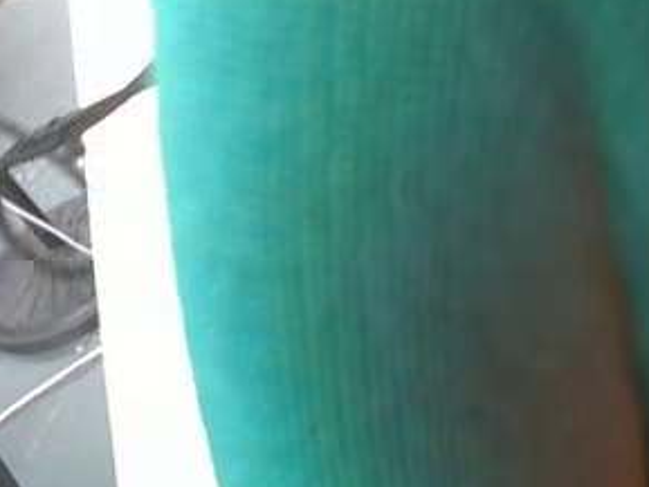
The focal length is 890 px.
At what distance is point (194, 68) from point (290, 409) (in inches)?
0.82

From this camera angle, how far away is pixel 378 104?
51 millimetres

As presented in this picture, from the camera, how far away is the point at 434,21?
0.050 meters

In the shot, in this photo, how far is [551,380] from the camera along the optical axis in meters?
0.054

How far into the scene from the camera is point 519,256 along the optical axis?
5.3 cm

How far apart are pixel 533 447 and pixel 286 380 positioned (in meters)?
0.016

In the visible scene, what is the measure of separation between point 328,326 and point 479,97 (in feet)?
0.052

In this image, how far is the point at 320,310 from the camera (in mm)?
53

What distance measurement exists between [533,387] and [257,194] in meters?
0.021

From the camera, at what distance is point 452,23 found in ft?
0.163

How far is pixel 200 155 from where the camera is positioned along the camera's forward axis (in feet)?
0.173

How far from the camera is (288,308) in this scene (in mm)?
53

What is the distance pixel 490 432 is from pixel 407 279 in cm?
1.1

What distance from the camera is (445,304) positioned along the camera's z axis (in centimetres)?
5.2

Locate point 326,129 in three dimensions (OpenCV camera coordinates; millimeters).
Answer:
(0, -7, 51)

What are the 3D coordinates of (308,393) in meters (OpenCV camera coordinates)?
(-0.001, 0.009, 0.053)

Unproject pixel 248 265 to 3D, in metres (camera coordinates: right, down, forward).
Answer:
(-0.004, 0.001, 0.053)
